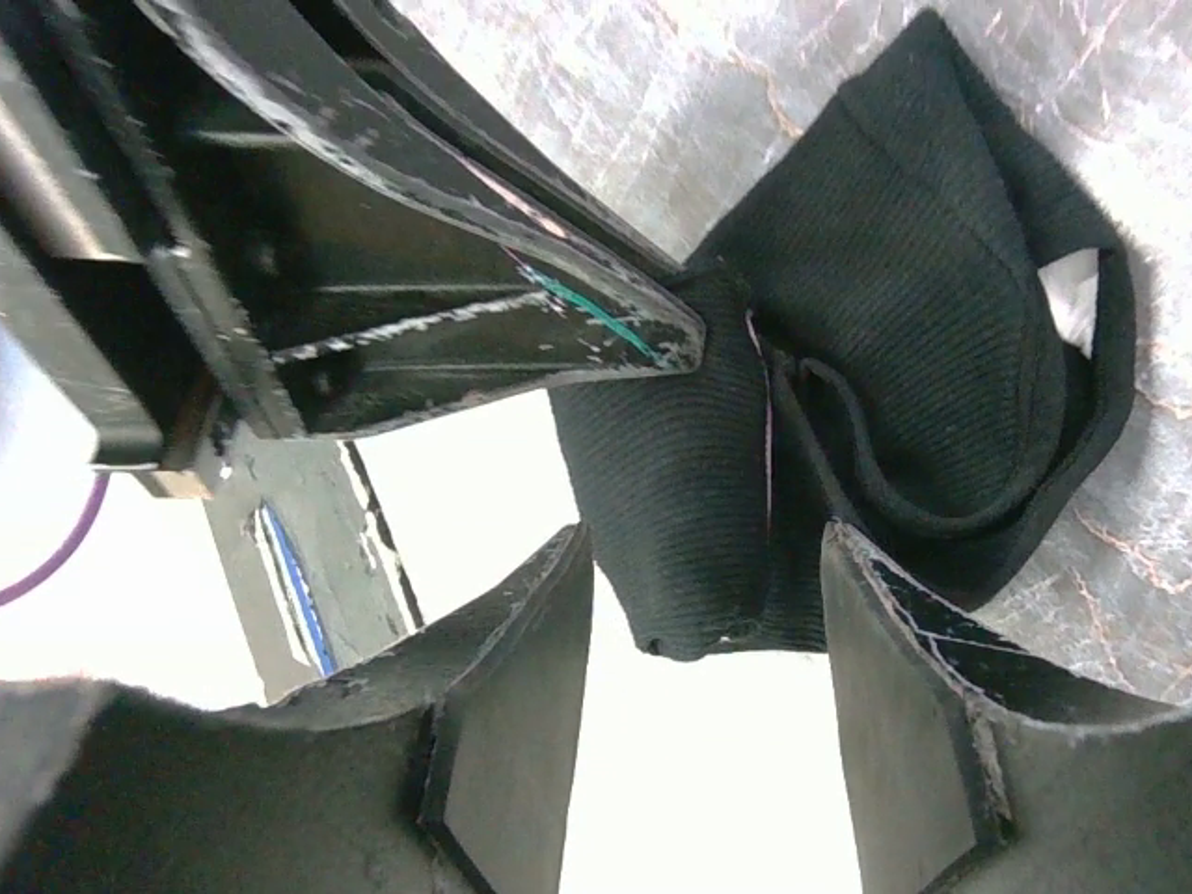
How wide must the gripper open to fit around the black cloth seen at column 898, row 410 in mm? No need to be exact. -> Roughly 122 mm
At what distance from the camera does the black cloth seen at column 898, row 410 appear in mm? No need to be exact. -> Roughly 161 mm
